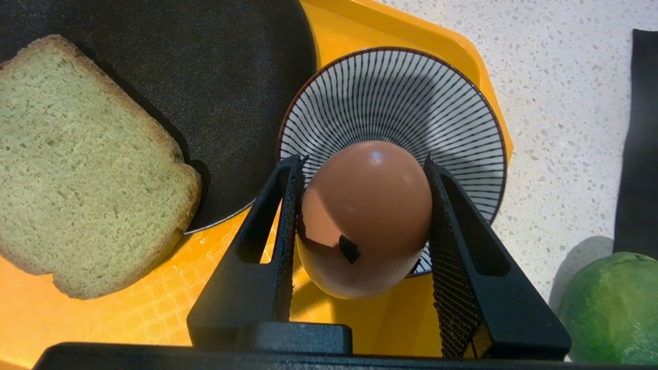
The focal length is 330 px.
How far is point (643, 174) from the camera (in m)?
0.248
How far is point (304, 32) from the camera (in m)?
0.192
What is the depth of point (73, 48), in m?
0.181
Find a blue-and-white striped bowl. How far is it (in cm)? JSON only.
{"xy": [396, 98], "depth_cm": 16.8}
